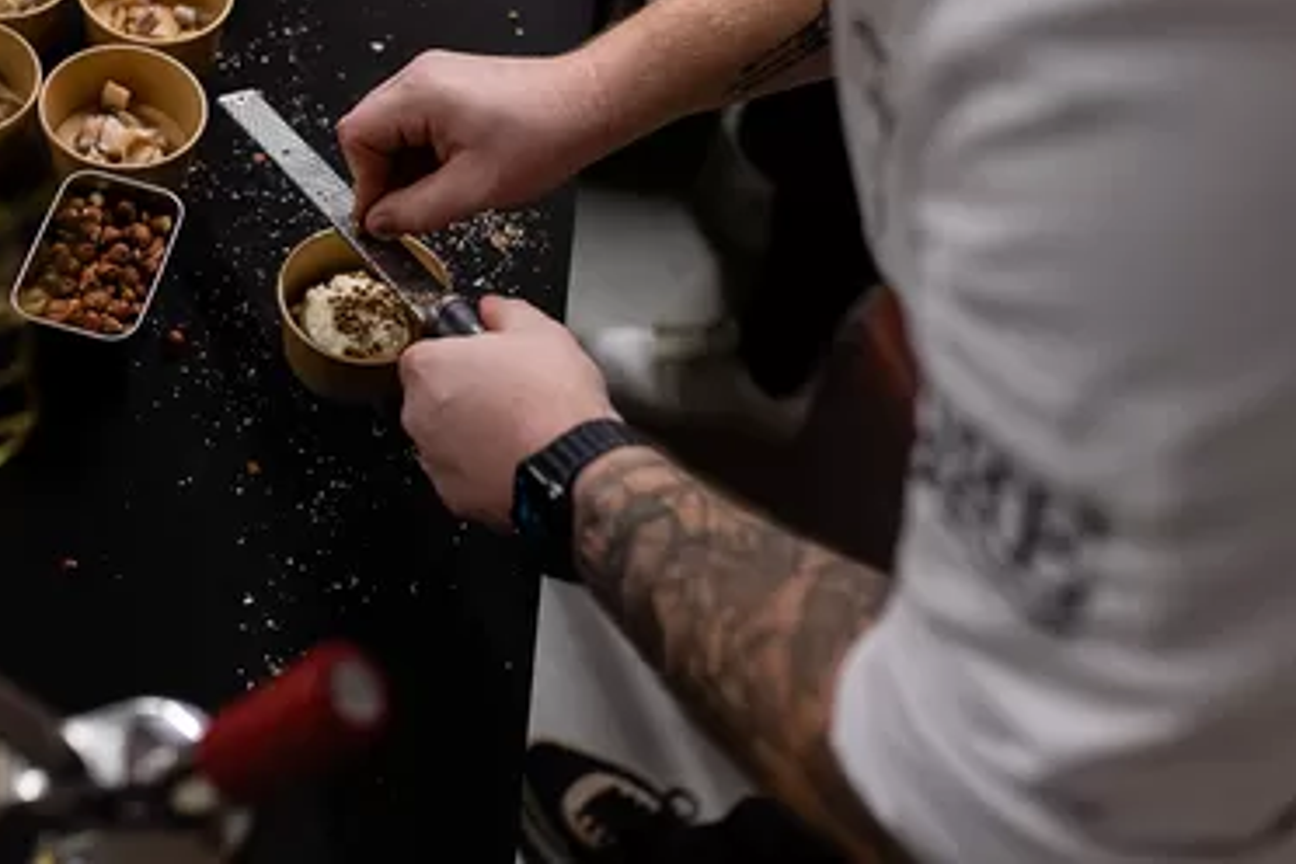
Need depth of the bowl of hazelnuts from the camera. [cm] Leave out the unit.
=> 133
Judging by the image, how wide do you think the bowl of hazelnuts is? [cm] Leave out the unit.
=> 9
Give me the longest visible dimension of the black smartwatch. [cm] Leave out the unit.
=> 7
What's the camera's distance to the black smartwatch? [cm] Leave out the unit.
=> 118
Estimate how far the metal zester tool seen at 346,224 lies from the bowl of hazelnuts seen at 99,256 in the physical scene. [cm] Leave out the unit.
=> 13
